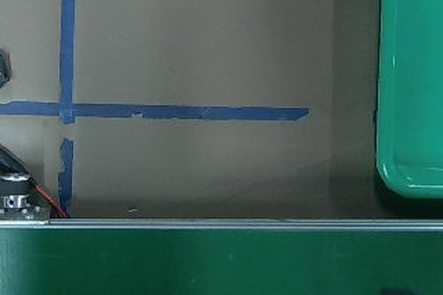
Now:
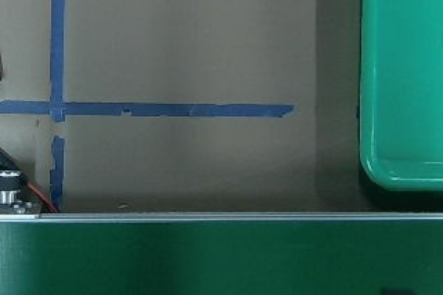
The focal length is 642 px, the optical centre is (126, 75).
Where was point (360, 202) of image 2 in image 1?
[375, 210]
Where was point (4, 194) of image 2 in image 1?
[12, 198]
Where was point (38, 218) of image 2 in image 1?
[46, 224]
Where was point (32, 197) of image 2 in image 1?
[41, 201]
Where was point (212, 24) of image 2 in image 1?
[226, 24]
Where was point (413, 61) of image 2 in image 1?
[432, 64]
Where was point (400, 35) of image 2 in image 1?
[419, 37]
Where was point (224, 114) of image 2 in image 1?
[238, 117]
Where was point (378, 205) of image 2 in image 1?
[394, 213]
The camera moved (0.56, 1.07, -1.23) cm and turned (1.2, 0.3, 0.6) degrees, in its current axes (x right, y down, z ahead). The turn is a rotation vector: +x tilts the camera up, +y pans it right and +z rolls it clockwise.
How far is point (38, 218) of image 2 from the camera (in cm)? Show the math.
In image 1: (46, 224)
Lens distortion: small
With the camera's turn undone = (46, 224) rotated by (-1.2, -0.3, -0.6) degrees = (44, 239)
Shift in y = 239 - 218 = 21 px
Pixels from centre = 239 - 75 = 164 px
Depth = (focal length × move down - pixels from centre × move ahead) / shift = (642 × 1.07 - 164 × (-1.23)) / 21 = (686.94 - (-201.72)) / 21 = 888.66 / 21 = 42.3 cm
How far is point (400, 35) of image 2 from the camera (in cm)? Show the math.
In image 1: (419, 37)
Lens distortion: small
With the camera's turn undone = (419, 37) rotated by (-1.2, -0.3, -0.6) degrees = (414, 48)
Shift in x = 414 - 400 = 14 px
Pixels from centre = 414 - 126 = 288 px
Depth = (focal length × move right - pixels from centre × move ahead) / shift = (642 × 0.56 - 288 × (-1.23)) / 14 = (359.52 - (-354.24)) / 14 = 713.76 / 14 = 51.0 cm
